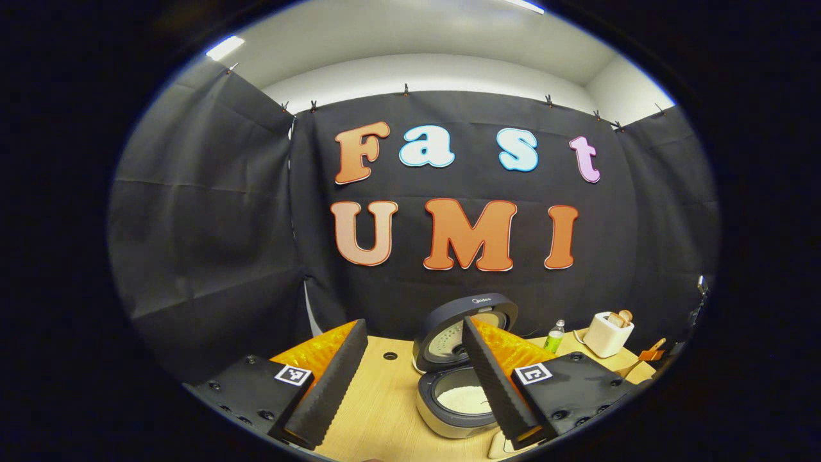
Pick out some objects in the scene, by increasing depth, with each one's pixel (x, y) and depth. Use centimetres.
- green bottle: [556, 334]; 50.8 cm
- orange letter: [563, 217]; 71.4 cm
- blue letter: [519, 153]; 73.8 cm
- orange letter: [451, 227]; 80.8 cm
- blue letter: [434, 151]; 81.0 cm
- orange letter: [356, 143]; 87.2 cm
- orange letter: [345, 213]; 91.4 cm

